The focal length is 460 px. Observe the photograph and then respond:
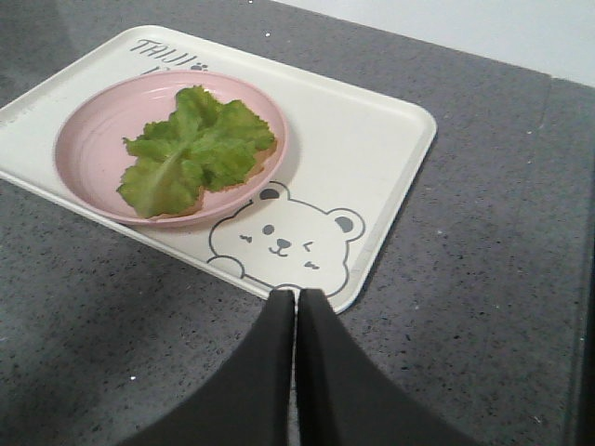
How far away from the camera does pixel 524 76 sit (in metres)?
0.547

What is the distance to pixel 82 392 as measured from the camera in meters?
0.285

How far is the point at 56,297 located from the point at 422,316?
0.259 meters

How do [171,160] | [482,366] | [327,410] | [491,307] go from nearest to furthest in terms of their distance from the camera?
[327,410] → [482,366] → [491,307] → [171,160]

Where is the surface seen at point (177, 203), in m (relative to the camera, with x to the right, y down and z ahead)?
(-0.095, -0.004, 0.361)

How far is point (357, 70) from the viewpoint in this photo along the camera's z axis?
54.2 cm

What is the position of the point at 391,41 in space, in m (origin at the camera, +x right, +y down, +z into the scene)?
(0.118, -0.214, 0.589)

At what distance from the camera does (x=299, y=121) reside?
0.468 metres

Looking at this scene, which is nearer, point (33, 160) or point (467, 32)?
point (33, 160)

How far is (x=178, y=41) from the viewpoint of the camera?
55.9 cm

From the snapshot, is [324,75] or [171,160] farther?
[324,75]

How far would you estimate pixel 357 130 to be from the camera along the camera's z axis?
46.3 centimetres

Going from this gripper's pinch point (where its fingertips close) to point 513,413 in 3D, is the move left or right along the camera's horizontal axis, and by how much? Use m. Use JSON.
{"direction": "right", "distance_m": 0.133}

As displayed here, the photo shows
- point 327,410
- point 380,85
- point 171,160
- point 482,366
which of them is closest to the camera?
point 327,410

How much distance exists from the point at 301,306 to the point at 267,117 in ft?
1.180

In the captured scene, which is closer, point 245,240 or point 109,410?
point 109,410

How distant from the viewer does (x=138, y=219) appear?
34.0cm

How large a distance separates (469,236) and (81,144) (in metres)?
0.346

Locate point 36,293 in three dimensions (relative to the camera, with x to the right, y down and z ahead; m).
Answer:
(-0.185, 0.060, 0.328)

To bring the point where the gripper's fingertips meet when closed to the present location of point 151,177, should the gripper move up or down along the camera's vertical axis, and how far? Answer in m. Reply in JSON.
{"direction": "up", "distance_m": 0.054}

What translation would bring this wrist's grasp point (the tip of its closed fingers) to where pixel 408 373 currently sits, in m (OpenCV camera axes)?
(0.071, 0.078, 0.182)

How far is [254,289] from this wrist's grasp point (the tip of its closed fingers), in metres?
0.214

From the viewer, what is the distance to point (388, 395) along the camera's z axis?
0.072 meters

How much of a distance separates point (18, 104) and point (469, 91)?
472 mm

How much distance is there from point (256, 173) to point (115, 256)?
134 millimetres

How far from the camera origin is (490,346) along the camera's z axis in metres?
0.318

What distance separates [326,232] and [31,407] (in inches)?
9.06
